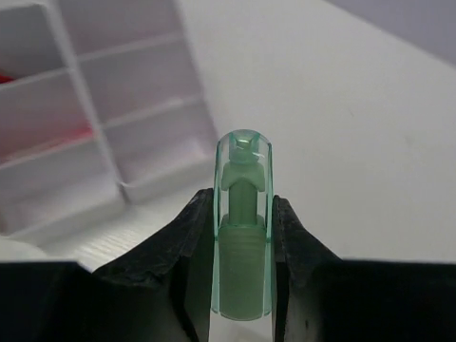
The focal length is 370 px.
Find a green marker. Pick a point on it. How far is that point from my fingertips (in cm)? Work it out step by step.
Where the fingertips would meet: at (244, 204), depth ≈ 14.9 cm
Green marker: at (243, 163), depth ≈ 14.4 cm
Forward = object depth − fingertip depth = 14.4 − 14.9 = -0.5 cm
Right of the fingertips ≈ 0.0 cm
Down from the fingertips ≈ -1.6 cm
Distance = √(forward² + right² + down²) = √((-0.5)² + 0.0² + (-1.6)²) = 1.7 cm
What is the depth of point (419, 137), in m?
0.473
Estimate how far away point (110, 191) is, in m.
0.363
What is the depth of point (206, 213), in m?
0.119
